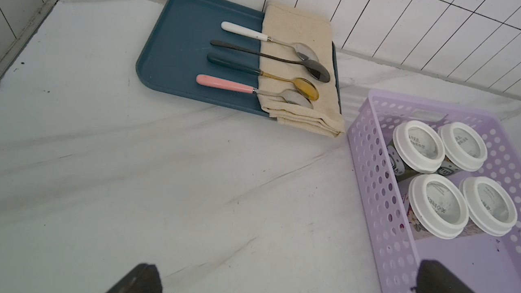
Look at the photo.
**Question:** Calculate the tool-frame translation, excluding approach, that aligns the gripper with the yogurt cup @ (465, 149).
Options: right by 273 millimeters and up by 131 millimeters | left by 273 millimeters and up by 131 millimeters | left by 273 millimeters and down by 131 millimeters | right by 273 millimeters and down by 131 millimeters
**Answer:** right by 273 millimeters and down by 131 millimeters

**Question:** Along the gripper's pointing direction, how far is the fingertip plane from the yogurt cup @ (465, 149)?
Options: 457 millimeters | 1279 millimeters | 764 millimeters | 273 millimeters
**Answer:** 273 millimeters

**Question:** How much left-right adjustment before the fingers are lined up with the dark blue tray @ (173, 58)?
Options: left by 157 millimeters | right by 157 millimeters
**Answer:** left by 157 millimeters

